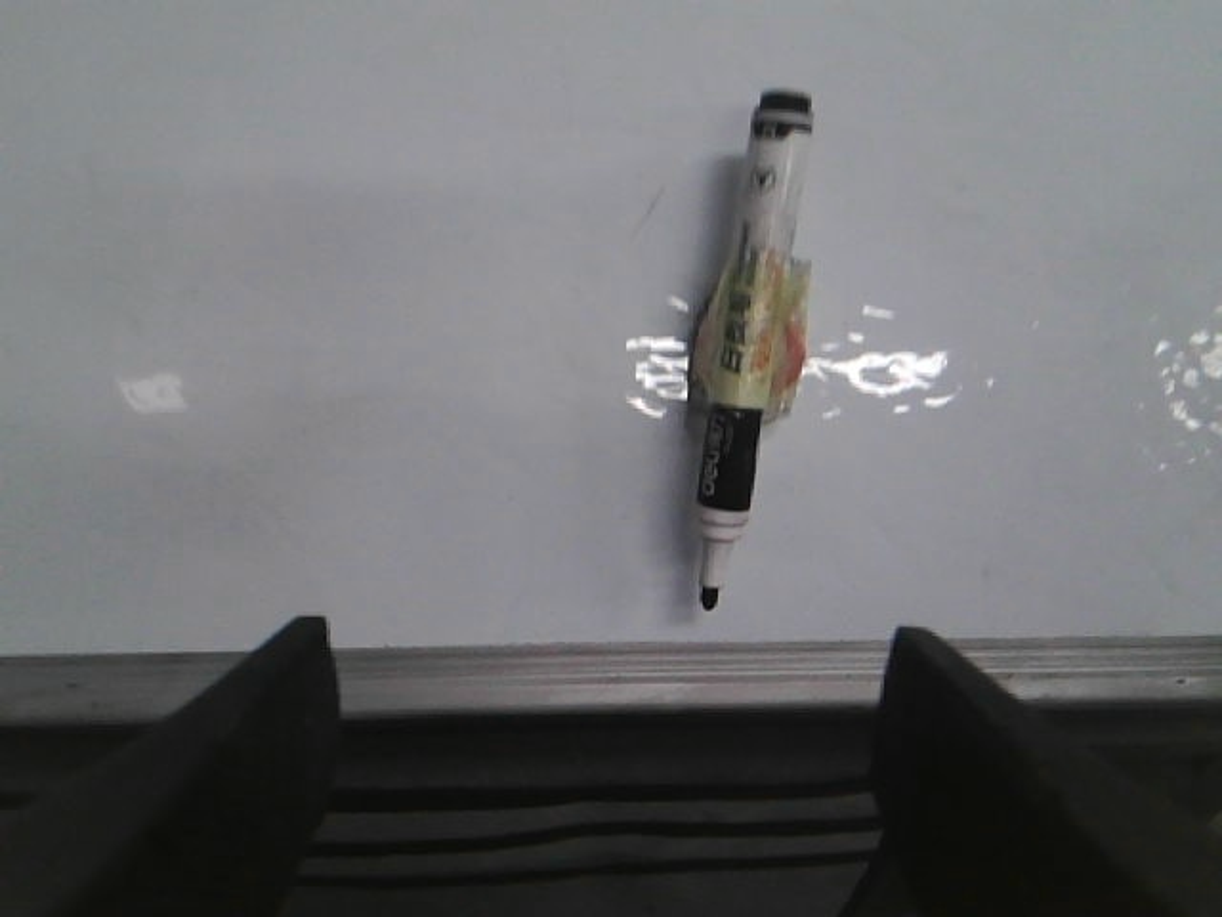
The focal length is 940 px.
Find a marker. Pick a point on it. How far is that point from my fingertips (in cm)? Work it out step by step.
Where the fingertips would meet: pixel (609, 688), depth ≈ 11.6 cm
Marker: pixel (739, 383), depth ≈ 23.5 cm
Forward = object depth − fingertip depth = 23.5 − 11.6 = 11.9 cm
Right of the fingertips ≈ 3.2 cm
Down from the fingertips ≈ -4.2 cm
Total distance = √(forward² + right² + down²) = √(11.9² + 3.2² + (-4.2)²) = 13.0 cm
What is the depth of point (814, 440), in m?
0.257
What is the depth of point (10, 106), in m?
0.232
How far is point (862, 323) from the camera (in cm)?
25.2
